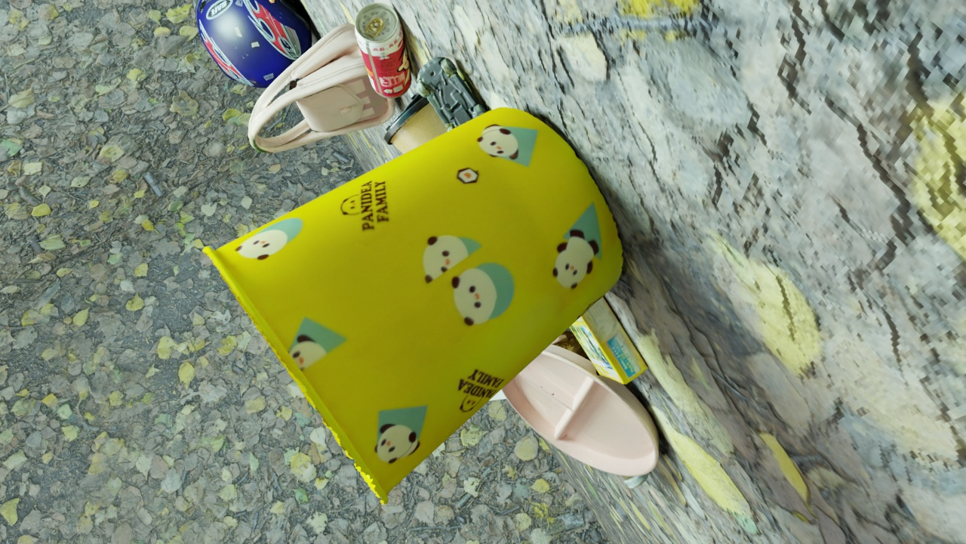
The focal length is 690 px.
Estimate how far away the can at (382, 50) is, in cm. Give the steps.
Edges: (372, 3), (394, 98)
Physical span ≈ 11.7 cm
Apparent span = √((394 − 372)² + (98 − 3)²) = 98 px
Depth = focal length × physical span ÷ apparent span = 690 × 11.7 ÷ 98 = 82.4 cm
